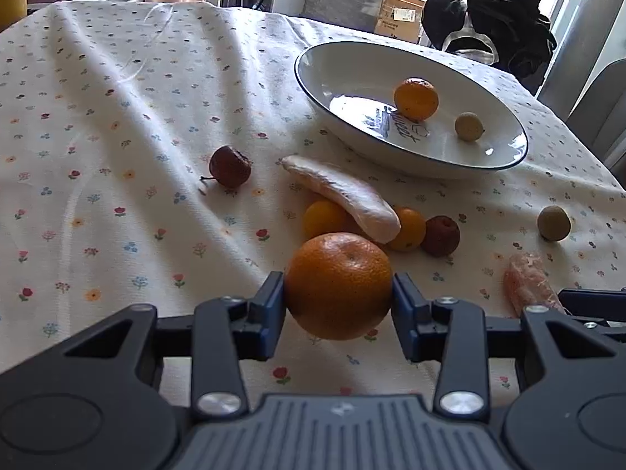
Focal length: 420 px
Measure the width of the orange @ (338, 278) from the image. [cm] About 3.6 cm.
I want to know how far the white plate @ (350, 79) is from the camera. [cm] Looks like 38.2 cm.
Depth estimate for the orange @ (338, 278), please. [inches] 5.1 in or so.
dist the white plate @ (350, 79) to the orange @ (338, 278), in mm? Best guess: 282 mm.
